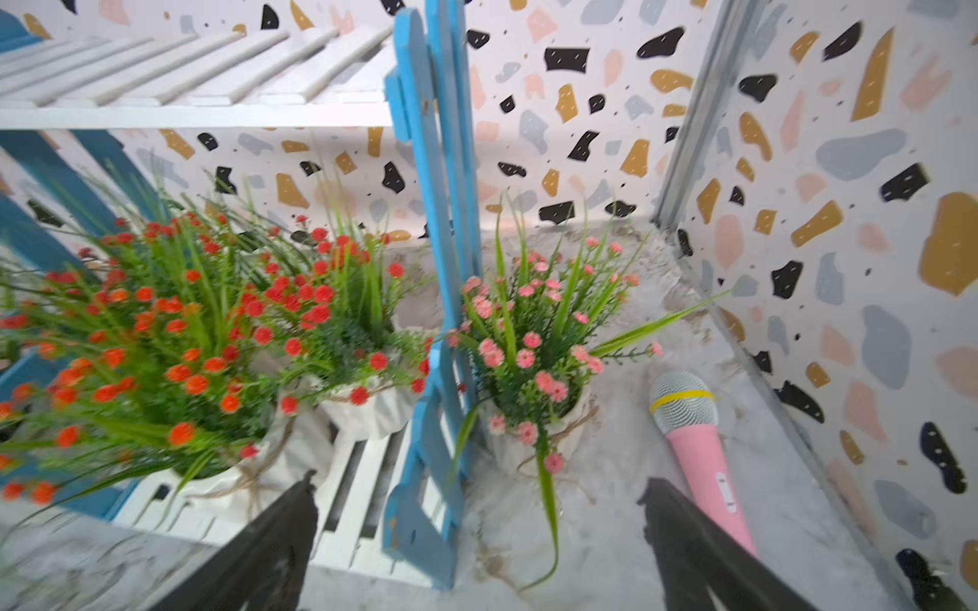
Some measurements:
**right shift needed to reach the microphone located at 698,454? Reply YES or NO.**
YES

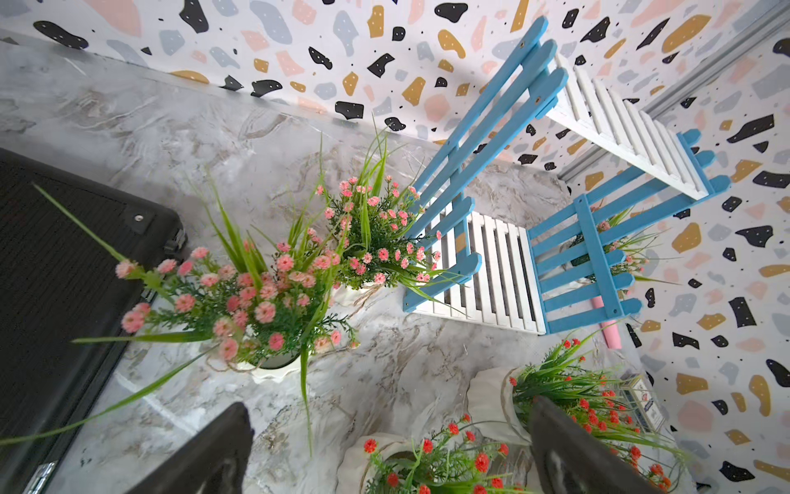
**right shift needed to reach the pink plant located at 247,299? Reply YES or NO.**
NO

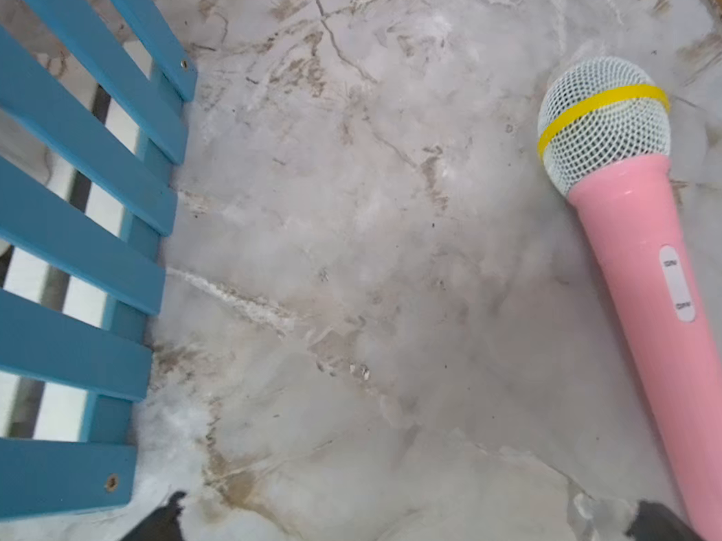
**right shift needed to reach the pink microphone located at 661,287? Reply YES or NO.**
YES

